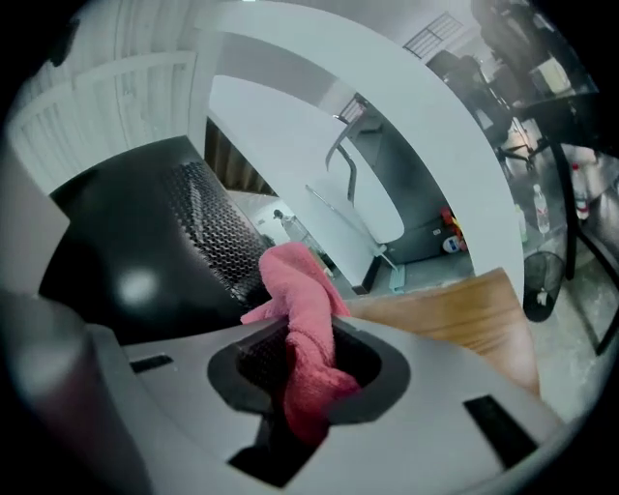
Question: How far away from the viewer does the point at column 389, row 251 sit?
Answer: 1.09 m

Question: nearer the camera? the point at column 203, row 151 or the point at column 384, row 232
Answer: The point at column 384, row 232

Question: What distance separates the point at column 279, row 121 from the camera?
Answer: 1.50 m

